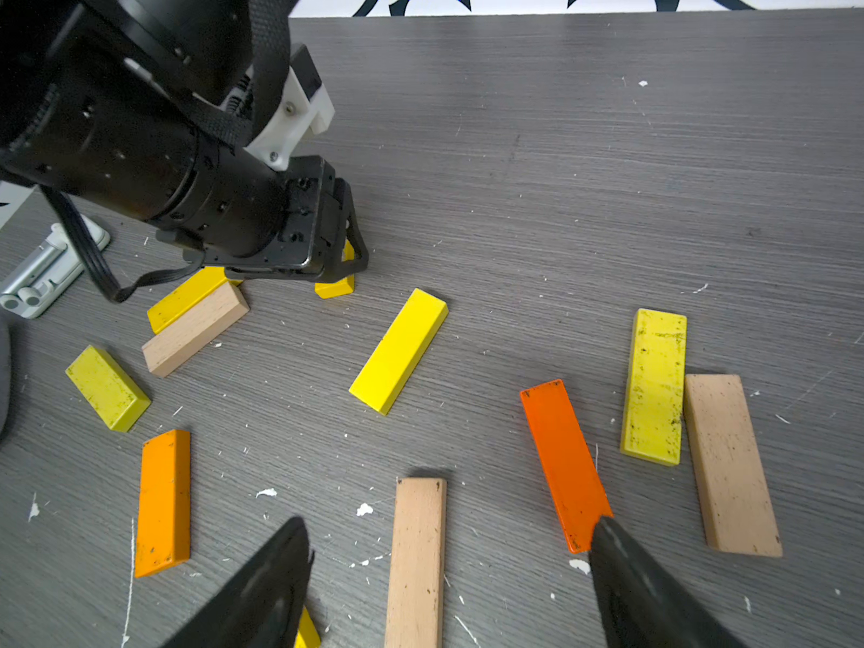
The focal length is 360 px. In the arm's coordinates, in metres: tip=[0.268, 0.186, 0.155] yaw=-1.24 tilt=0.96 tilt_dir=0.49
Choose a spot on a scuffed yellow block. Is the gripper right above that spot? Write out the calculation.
Scuffed yellow block: at (196, 289)
Going straight down, the gripper lands at: (511, 531)
Offset right in the image ≈ -0.276 m
Offset up in the image ≈ 0.182 m
Image right, in the arm's axes = (cos(yaw), sin(yaw)) = (cos(-1.24), sin(-1.24)) = (0.325, -0.946)
Image up, in the arm's axes = (-sin(yaw), cos(yaw)) = (0.946, 0.325)
Move = offset right * image right + offset up * image up = -0.276 * (0.325, -0.946) + 0.182 * (0.946, 0.325) = (0.082, 0.320) m
New position = tip + move = (0.268, 0.186) + (0.082, 0.320) = (0.350, 0.506) m
Length of the move = sqrt(0.082^2 + 0.320^2) = 0.330 m
Lined up (within 0.02 m)? 0.330 >= 0.02, so no
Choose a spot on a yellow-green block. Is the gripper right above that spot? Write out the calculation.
Yellow-green block: at (113, 395)
Going straight down, the gripper lands at: (511, 531)
Offset right in the image ≈ -0.329 m
Offset up in the image ≈ 0.094 m
Image right, in the arm's axes = (cos(yaw), sin(yaw)) = (cos(-1.24), sin(-1.24)) = (0.325, -0.946)
Image up, in the arm's axes = (-sin(yaw), cos(yaw)) = (0.946, 0.325)
Move = offset right * image right + offset up * image up = -0.329 * (0.325, -0.946) + 0.094 * (0.946, 0.325) = (-0.018, 0.342) m
New position = tip + move = (0.268, 0.186) + (-0.018, 0.342) = (0.250, 0.528) m
Length of the move = sqrt((-0.018)^2 + 0.342^2) = 0.342 m
Lined up (within 0.02 m)? 0.342 >= 0.02, so no
